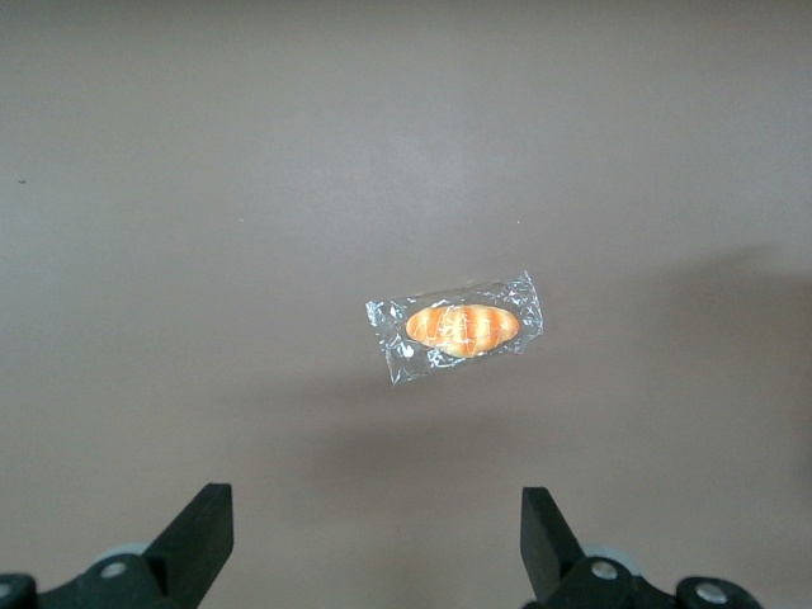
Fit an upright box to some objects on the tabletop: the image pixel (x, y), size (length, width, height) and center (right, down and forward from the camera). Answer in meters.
plastic wrapped bread: [418, 335]; [0.203, 0.099, 0.020]; [0.064, 0.028, 0.593] m

